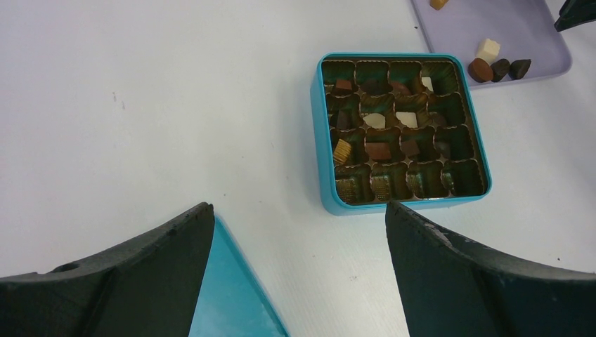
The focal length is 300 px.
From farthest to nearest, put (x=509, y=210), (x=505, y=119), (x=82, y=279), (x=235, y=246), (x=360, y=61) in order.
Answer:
(x=505, y=119) → (x=509, y=210) → (x=360, y=61) → (x=235, y=246) → (x=82, y=279)

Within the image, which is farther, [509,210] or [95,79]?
[509,210]

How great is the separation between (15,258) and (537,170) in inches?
24.81

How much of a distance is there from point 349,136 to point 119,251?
0.295 metres

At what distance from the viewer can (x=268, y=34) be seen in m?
0.415

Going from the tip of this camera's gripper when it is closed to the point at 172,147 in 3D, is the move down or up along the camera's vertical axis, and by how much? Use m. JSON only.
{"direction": "up", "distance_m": 0.044}

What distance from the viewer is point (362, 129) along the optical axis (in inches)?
13.67

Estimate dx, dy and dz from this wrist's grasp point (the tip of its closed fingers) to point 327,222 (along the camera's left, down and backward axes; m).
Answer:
(-0.031, 0.044, -0.208)

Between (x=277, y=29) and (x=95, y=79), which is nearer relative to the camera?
(x=95, y=79)

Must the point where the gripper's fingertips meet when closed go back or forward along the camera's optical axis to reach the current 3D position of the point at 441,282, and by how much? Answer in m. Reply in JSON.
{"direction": "back", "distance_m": 0.061}

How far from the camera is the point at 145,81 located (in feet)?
1.228

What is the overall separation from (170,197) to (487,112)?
1.426 feet

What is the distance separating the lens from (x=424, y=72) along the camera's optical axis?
38.8 centimetres

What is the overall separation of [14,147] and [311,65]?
36.0cm

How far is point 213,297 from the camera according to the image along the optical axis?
31.8 cm

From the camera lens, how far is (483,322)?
6.8 cm

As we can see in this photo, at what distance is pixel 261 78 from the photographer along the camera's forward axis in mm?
396

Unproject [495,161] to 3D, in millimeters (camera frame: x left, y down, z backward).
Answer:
(-261, -11, -408)

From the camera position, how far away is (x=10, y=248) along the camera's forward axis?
308 millimetres

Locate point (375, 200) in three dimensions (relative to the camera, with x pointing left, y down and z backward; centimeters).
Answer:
(-8.0, 3.4, -33.2)

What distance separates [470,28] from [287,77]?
0.299 metres

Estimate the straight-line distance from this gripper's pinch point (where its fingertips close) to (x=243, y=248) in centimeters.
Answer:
21.1

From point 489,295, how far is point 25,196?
0.424 metres

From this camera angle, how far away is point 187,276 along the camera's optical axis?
0.113 meters

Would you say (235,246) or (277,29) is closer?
(235,246)

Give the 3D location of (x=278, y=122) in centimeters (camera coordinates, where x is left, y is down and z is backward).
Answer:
(3.0, -5.9, -38.3)

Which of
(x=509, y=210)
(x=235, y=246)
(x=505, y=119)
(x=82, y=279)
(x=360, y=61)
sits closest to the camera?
(x=82, y=279)
